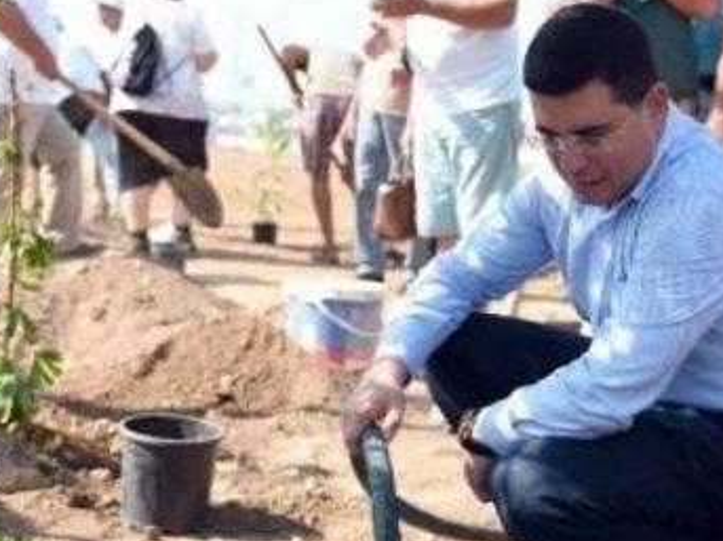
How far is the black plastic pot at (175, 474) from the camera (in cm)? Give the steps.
Endpoints: (170, 413), (170, 535)
Real span ≈ 29.4 cm
Apparent span = 535 - 413 = 122 px
Focal length ≈ 1610 px
Distance = focal length * real span / apparent span = 1610 * 29.4 / 122 = 388.0 cm
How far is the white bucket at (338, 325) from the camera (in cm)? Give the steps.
Endpoints: (283, 325), (381, 325)
Real span ≈ 32.7 cm
Apparent span = 381 - 283 = 98 px
Distance = focal length * real span / apparent span = 1610 * 32.7 / 98 = 537.2 cm
